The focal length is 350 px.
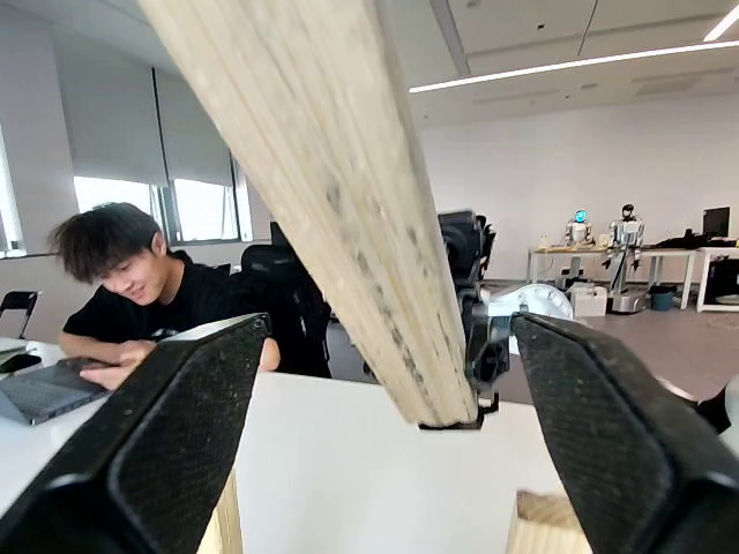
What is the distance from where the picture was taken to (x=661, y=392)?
5.7 centimetres

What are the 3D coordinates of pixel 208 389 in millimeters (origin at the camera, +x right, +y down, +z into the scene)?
(-33, 18, 68)

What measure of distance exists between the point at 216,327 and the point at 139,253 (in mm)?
889

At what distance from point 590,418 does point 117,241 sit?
94.9cm

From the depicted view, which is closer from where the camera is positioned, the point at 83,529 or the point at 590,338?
the point at 83,529

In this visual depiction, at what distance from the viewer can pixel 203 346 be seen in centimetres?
7.0

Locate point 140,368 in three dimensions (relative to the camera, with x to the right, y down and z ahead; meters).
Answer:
(-0.044, 0.013, 0.064)

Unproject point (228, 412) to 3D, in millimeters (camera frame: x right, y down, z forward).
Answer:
(-33, 25, 76)

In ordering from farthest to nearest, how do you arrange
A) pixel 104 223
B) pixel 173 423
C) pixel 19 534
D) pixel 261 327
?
pixel 104 223 → pixel 261 327 → pixel 173 423 → pixel 19 534

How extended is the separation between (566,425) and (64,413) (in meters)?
0.885

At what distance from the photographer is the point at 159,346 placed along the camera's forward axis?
0.071 meters

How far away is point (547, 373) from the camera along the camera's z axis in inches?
3.15

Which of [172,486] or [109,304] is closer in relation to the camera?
[172,486]

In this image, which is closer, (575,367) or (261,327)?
(575,367)

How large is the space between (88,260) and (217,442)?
902 millimetres

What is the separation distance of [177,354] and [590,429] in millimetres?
78

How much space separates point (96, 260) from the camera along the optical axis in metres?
0.751

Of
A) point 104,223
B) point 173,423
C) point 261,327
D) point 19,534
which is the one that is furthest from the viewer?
point 104,223

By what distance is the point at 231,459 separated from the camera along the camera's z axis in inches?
3.14

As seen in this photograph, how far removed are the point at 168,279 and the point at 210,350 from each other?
3.109 feet

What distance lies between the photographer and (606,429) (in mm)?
60

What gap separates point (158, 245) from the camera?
33.33 inches

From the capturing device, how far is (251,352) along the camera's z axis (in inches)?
3.49
